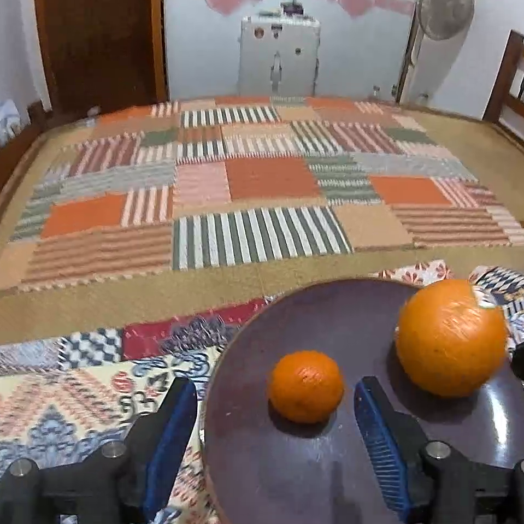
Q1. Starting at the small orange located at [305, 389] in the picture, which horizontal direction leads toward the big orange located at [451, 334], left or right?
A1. right

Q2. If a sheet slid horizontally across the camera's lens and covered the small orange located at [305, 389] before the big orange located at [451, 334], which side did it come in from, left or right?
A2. left

